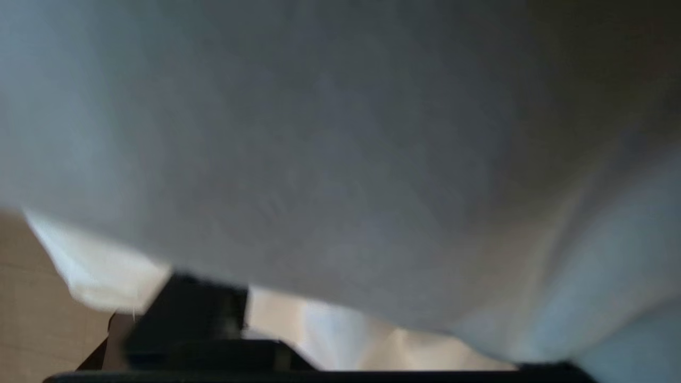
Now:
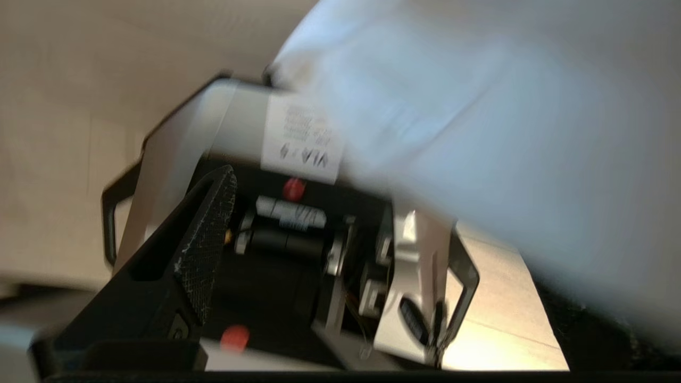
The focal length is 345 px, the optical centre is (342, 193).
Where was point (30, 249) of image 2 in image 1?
out of view
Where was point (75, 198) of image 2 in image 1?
[72, 357]
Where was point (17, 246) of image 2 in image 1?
out of view
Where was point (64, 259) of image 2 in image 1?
out of view
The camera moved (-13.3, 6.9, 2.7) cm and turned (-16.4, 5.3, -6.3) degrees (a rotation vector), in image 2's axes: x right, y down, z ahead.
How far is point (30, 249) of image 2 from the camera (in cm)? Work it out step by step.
In image 1: out of view, so can't triangulate
Depth by eye ≈ 88.4 cm
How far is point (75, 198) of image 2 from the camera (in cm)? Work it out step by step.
In image 1: (72, 357)
Lens distortion: small
Without the rotation = (72, 357) rotated by (16.4, -5.3, 6.3) degrees = (30, 225)
Disparity in x = 30 - 75 = -45 px
Pixels from centre = 30 - 342 = -312 px
Depth = (focal length * move right - pixels from centre * move ahead) / disparity = (345 * (-13.3) - (-312) * 2.7) / (-45) = (-4588.5 - (-842.4)) / (-45) = -3746.1 / (-45) = 83.2 cm
